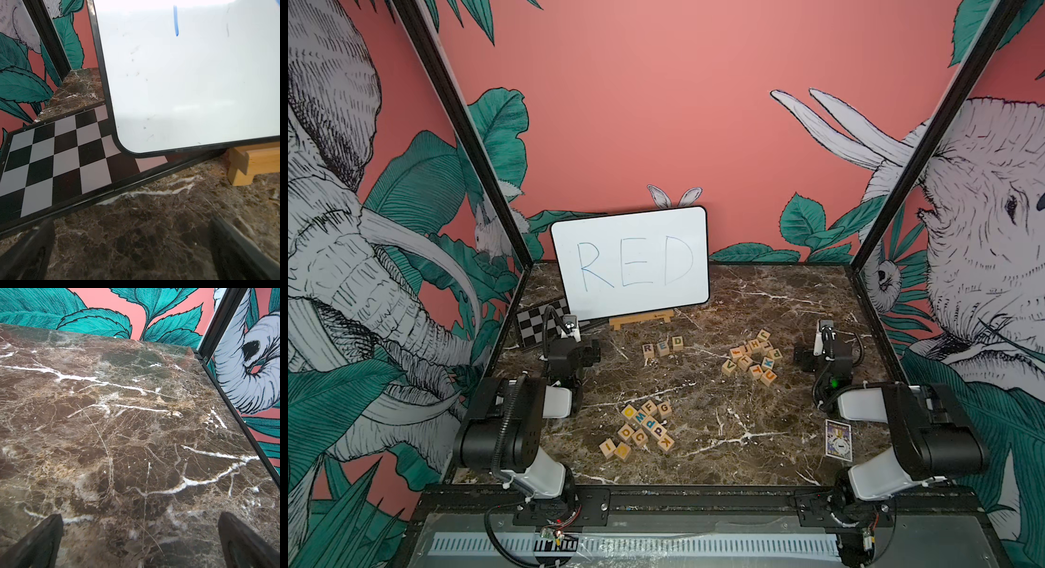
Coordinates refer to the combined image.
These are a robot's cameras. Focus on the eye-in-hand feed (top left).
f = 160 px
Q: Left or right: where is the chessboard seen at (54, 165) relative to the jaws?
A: left
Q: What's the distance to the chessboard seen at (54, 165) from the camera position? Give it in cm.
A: 19.0
